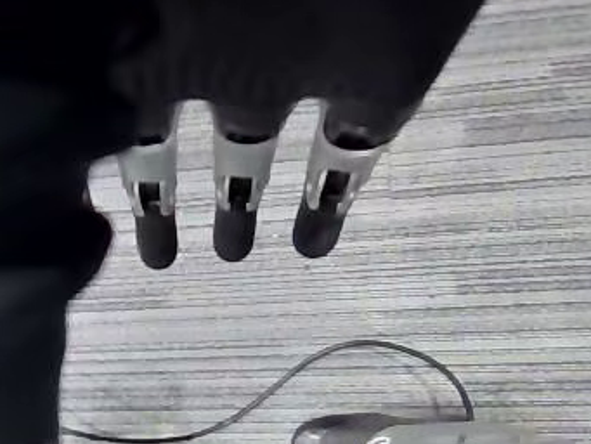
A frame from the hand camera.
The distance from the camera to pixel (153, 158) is fourteen centimetres.
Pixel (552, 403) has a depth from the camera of fifty-six centimetres.
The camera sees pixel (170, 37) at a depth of seven centimetres.
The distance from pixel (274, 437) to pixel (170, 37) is fifty-three centimetres.
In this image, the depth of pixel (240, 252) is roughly nineteen centimetres.
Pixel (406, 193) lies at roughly sixty-three centimetres from the camera.
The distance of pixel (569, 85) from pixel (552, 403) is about thirty-five centimetres.
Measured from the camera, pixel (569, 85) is sixty-seven centimetres away.
